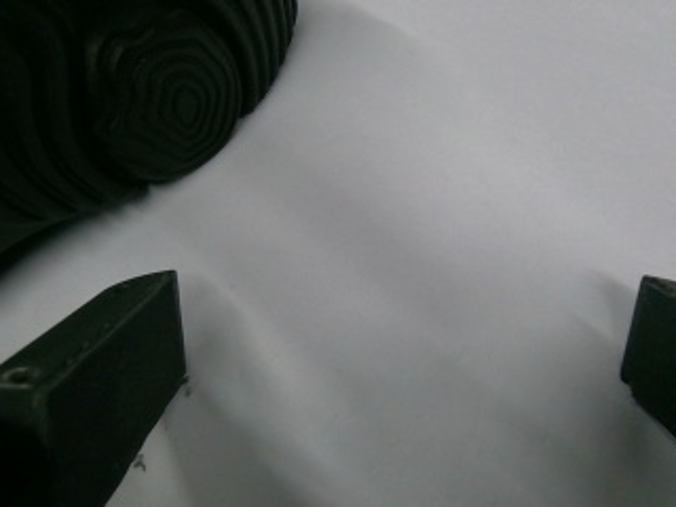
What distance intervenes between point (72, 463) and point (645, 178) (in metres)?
0.14

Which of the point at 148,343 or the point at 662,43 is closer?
the point at 148,343

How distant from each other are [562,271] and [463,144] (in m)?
0.04

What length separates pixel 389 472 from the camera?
10.0 centimetres

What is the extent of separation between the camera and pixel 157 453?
91 mm

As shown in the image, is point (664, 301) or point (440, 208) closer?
point (664, 301)

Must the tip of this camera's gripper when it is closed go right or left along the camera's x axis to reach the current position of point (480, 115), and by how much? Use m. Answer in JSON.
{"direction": "right", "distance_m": 0.029}

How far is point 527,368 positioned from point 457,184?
0.05m

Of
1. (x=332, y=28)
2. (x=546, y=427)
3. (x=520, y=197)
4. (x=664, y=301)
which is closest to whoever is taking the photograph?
(x=664, y=301)

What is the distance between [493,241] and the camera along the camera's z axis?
0.396ft

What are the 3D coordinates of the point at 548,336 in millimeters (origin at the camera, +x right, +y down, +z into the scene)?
(51, 20, 110)

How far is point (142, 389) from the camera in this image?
8.0cm

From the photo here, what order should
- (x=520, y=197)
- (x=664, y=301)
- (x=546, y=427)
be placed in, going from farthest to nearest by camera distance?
1. (x=520, y=197)
2. (x=546, y=427)
3. (x=664, y=301)

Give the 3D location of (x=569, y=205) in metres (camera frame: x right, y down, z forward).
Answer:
(0.063, -0.013, 0.122)

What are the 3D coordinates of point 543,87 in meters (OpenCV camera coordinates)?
(0.063, -0.050, 0.137)

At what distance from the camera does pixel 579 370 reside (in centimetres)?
10.7

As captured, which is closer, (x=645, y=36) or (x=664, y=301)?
(x=664, y=301)

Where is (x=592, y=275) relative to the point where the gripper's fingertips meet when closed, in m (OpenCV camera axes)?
(0.052, -0.001, 0.003)

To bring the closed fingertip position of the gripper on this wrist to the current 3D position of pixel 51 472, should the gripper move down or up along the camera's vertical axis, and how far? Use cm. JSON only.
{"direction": "down", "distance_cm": 2.2}

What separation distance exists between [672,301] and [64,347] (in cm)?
9.3

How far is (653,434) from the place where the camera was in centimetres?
8.4

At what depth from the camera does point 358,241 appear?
0.12 m

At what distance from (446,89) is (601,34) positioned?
5.4 centimetres

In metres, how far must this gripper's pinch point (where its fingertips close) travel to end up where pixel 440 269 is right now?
0.01

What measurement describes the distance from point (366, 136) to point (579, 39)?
0.250 ft

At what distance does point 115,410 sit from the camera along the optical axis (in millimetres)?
73

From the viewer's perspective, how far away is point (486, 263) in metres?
0.12
